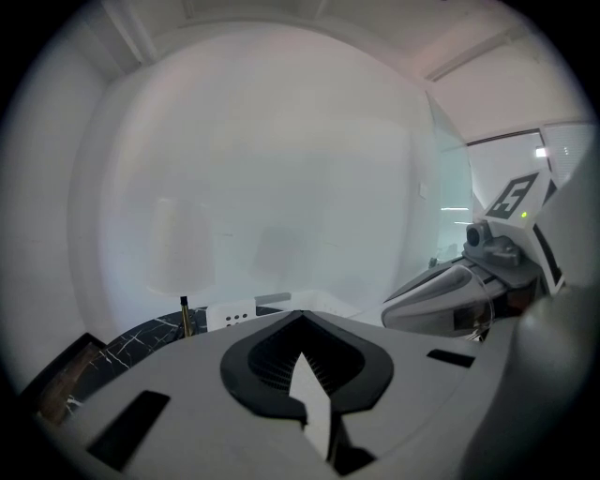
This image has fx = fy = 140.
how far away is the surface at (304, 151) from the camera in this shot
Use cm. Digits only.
53.7
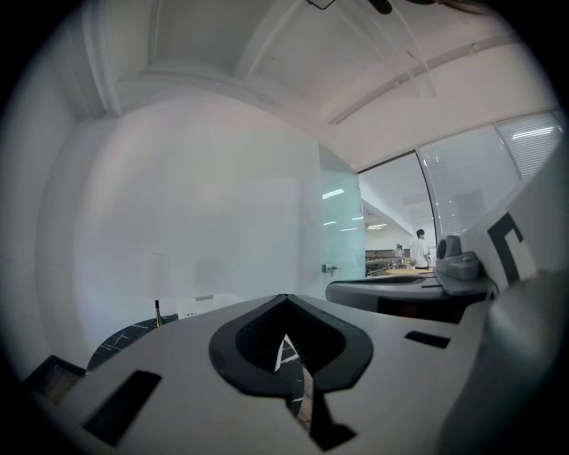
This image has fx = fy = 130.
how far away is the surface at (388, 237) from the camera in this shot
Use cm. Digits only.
294.3
